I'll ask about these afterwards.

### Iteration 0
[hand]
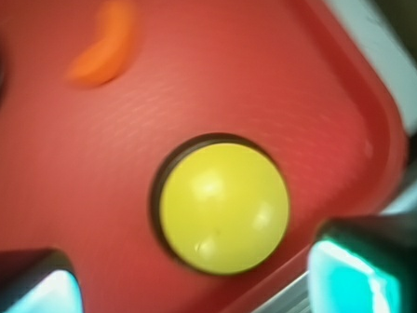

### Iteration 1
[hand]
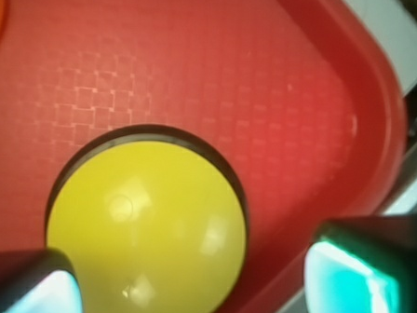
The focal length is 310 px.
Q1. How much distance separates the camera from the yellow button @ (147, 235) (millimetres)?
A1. 104 mm.

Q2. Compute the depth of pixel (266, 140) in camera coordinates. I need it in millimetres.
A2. 148 mm.

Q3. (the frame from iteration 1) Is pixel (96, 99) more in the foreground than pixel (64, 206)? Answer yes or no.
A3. No.

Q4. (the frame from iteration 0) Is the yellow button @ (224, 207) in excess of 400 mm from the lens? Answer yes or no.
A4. No.

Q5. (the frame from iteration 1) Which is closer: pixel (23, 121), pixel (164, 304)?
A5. Pixel (164, 304).

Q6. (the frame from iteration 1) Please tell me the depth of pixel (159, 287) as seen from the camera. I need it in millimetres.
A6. 105 mm.

